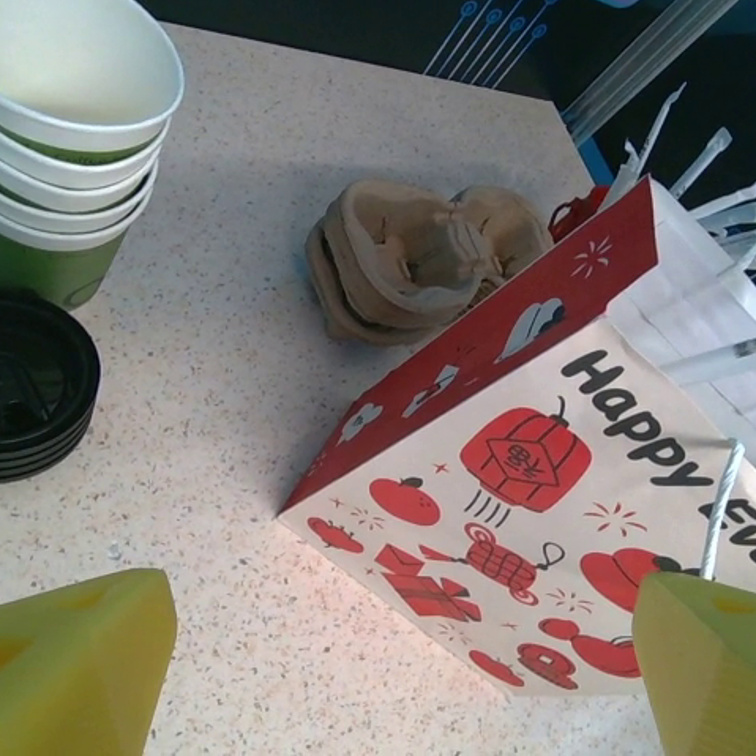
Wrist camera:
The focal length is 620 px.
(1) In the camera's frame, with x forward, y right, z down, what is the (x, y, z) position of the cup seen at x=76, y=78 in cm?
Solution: (26.8, -14.0, -13.1)
